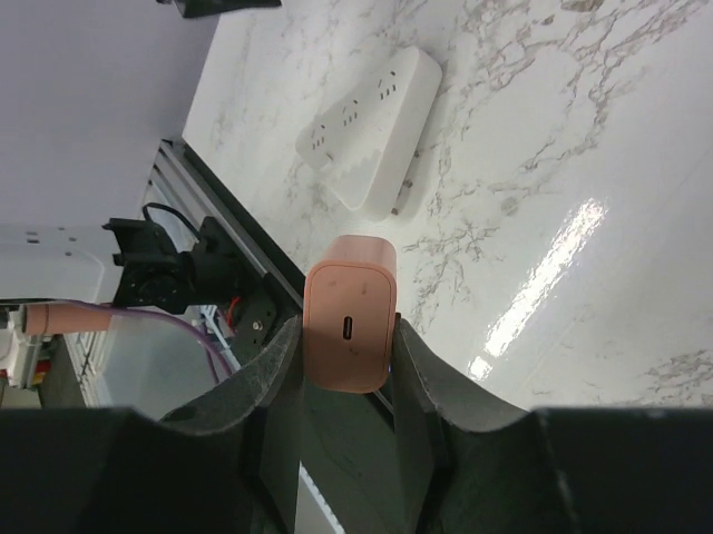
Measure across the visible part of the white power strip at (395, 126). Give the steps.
True span ≈ 11.7 cm
Opposite edges: (329, 186), (437, 90)
Apparent span = √((437 − 329)² + (186 − 90)²) = 144 px
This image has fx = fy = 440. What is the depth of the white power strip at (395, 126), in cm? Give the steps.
Distance = focal length × true span ÷ apparent span = 440 × 11.7 ÷ 144 = 35.8 cm
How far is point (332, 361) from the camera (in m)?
0.13
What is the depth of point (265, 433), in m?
0.07
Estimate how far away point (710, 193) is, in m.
0.23
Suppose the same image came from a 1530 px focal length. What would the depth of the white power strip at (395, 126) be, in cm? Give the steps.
Distance = focal length × true span ÷ apparent span = 1530 × 11.7 ÷ 144 = 124.3 cm
